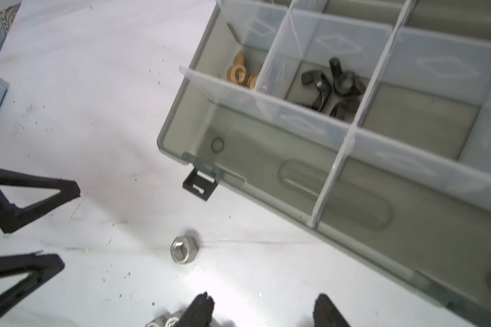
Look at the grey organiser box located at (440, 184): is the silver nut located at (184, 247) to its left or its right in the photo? left
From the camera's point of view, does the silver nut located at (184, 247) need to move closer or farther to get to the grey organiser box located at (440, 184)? closer
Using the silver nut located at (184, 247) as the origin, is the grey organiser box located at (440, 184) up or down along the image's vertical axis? up
